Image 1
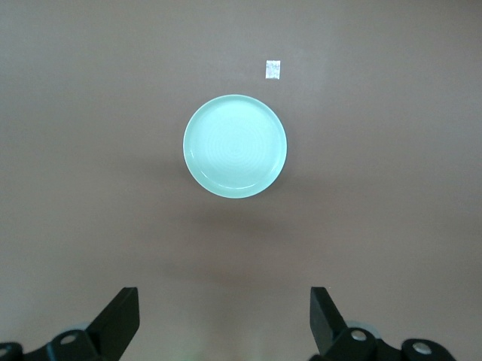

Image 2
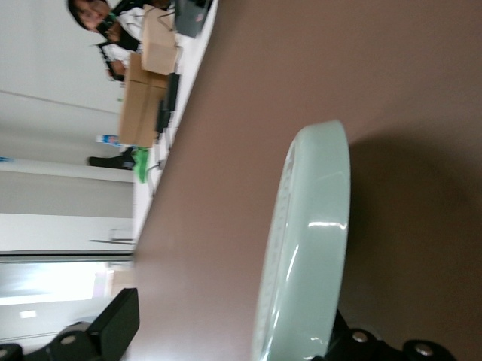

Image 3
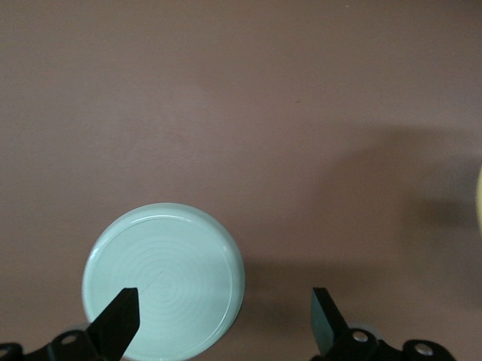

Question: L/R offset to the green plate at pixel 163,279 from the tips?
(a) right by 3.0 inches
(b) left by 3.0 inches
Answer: b

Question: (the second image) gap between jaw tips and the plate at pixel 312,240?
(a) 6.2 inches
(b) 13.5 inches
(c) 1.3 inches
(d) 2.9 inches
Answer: d

